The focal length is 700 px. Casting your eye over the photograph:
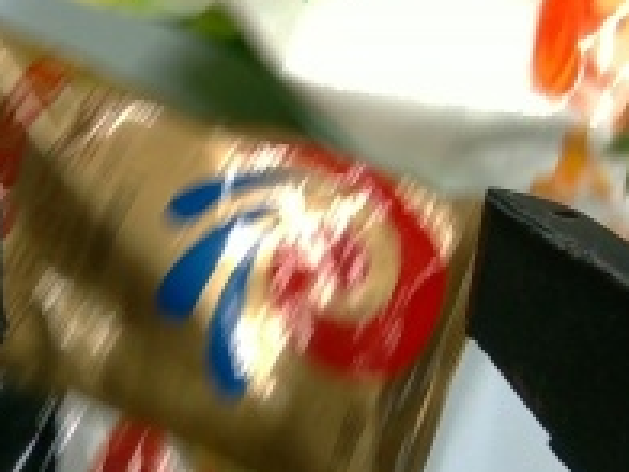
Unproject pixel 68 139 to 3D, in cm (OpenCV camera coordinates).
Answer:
(-5.3, -2.1, 14.5)

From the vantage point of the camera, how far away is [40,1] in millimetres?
230

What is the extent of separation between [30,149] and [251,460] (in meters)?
0.079

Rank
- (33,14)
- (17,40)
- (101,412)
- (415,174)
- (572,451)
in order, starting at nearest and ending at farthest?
1. (572,451)
2. (101,412)
3. (17,40)
4. (415,174)
5. (33,14)

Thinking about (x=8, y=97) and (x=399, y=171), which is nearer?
(x=8, y=97)

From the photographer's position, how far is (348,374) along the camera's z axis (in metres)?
0.142

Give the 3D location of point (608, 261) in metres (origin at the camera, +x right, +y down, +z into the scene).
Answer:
(0.031, 0.003, 0.083)

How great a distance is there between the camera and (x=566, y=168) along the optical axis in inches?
6.92

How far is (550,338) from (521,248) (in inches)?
0.45

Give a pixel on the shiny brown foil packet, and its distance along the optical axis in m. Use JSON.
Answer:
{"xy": [139, 236], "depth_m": 0.140}

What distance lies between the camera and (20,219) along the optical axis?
0.457 feet

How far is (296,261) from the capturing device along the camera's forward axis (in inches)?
5.73

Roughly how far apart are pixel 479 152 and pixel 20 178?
10.5 cm

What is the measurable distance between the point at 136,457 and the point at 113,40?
0.153 meters

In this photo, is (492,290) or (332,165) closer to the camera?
(492,290)

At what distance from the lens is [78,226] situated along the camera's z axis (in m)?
0.139

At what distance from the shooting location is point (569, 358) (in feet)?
0.283

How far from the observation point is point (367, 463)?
0.462 ft
